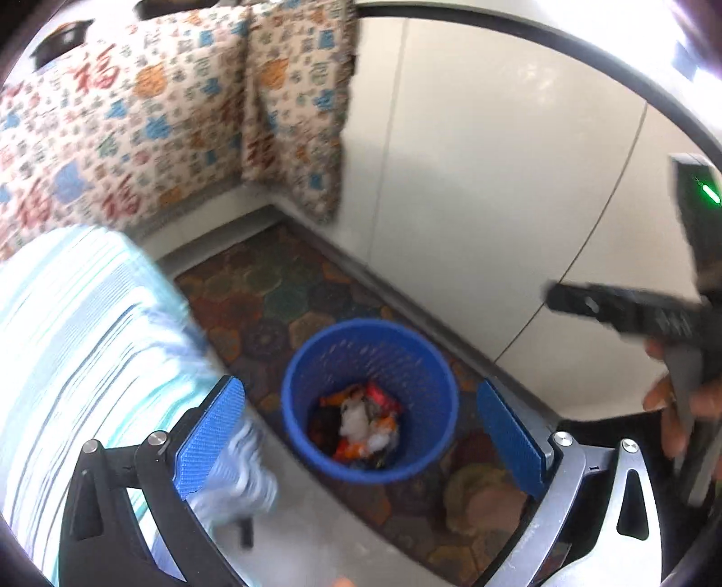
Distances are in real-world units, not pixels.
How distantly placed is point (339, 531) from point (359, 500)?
0.275ft

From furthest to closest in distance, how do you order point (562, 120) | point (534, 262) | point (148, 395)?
point (534, 262) > point (562, 120) > point (148, 395)

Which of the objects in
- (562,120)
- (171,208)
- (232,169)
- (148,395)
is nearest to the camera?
(148,395)

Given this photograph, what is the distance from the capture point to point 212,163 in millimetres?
659

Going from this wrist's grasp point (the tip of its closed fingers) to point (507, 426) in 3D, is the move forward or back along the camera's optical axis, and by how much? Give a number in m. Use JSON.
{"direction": "back", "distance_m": 0.052}

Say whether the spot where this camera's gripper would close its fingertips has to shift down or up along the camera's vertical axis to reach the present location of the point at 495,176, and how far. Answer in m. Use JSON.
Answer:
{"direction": "up", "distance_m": 0.255}

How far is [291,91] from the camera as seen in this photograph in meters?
0.518

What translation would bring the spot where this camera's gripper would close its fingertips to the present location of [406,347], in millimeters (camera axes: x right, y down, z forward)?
(91, 55, 386)

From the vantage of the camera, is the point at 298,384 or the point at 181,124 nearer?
the point at 298,384

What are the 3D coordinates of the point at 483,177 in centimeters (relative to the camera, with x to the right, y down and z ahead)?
(22.8, -22.2, 43.8)

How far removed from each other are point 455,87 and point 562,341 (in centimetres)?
54.5

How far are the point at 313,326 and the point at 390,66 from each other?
0.662 metres

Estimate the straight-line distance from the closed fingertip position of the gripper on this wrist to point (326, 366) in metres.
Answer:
0.399

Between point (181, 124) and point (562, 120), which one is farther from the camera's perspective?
point (181, 124)

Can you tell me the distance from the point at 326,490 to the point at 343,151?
2.528 ft

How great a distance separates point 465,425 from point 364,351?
1.071ft

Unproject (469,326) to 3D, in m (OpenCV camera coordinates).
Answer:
(0.276, 0.066, 0.653)

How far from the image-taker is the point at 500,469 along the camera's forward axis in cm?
41.6

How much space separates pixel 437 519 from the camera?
1.467ft

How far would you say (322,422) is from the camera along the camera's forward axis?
548 mm

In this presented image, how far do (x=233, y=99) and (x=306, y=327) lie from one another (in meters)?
0.683

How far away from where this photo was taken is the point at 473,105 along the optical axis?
367 mm

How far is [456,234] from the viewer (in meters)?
0.547

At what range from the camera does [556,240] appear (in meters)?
0.400

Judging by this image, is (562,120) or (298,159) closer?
(562,120)

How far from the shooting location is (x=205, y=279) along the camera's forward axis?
0.814 meters

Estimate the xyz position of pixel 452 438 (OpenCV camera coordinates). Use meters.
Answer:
(0.221, 0.326, 0.576)
